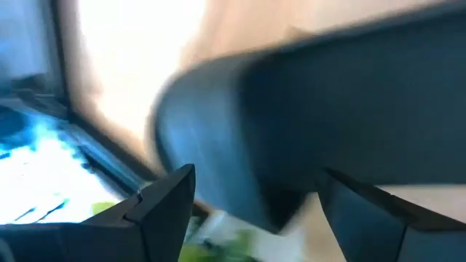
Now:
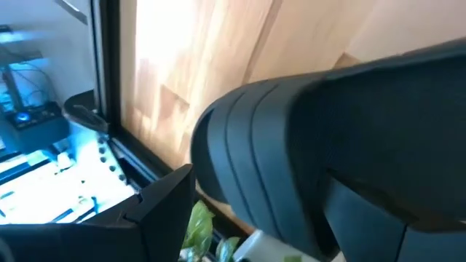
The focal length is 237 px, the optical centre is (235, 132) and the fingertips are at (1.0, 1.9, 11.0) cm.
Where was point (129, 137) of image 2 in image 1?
[89, 122]
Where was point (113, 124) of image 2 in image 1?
[70, 109]
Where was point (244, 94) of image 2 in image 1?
[201, 69]
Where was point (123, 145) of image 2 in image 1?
[83, 131]
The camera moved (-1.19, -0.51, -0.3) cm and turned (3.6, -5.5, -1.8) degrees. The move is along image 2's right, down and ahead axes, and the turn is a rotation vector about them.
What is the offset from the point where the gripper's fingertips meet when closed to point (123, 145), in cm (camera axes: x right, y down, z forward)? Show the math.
Same point in image 1: (83, 131)
Lens distortion: small, but there's too little parallax to triangulate reliably
Depth by eye ≈ 29.0 cm
Right of the camera = (x - centre x) · depth / focal length = (123 - 235) · 29.0 / 237 = -13.7 cm
Down from the camera = (y - centre y) · depth / focal length = (145 - 132) · 29.0 / 237 = 1.6 cm
From the fingertips = (right, down, depth) - fingertips = (-13.7, 1.6, 29.0) - (1.0, 1.9, 11.0) = (-14.7, -0.3, 18.0) cm
If I closed now, would that point be between the fingertips? no
